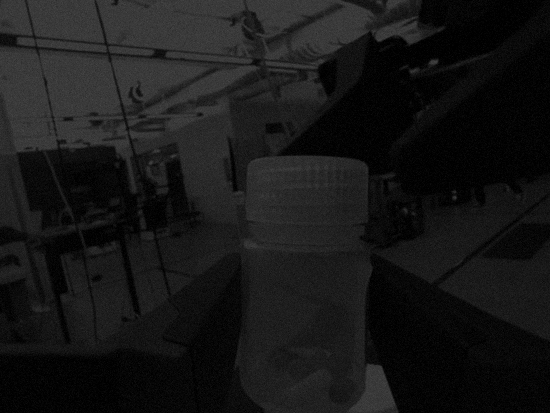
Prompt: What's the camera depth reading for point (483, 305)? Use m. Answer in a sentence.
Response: I'd estimate 2.52 m.

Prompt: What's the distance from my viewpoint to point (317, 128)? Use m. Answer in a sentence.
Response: The camera is 0.14 m from point (317, 128).

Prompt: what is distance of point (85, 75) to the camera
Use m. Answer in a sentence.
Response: It's 4.46 m away.

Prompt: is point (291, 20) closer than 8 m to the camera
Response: Yes.

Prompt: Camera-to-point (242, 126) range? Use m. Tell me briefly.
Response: Maybe 5.76 m.

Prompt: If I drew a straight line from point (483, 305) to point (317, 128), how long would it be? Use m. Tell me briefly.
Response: ~2.84 m

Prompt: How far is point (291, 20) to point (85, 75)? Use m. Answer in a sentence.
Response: It comes to 2.60 m.

